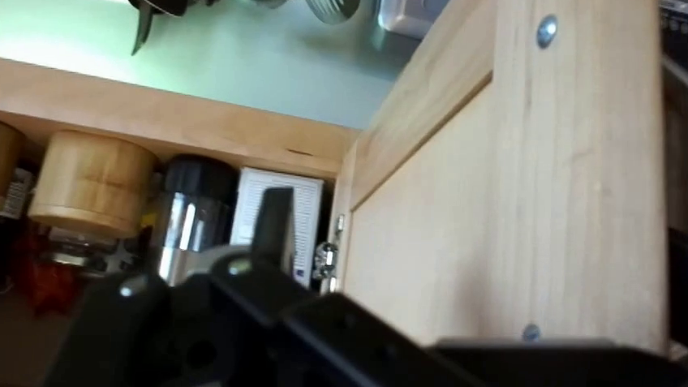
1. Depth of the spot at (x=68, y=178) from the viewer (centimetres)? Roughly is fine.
~47 cm
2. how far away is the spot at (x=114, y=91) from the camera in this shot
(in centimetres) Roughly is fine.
~46 cm
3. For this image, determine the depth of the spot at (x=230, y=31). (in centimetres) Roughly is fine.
~82 cm
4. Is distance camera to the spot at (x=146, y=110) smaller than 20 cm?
no
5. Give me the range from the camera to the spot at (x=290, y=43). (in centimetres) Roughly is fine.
~83 cm
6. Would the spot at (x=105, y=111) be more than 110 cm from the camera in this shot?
no
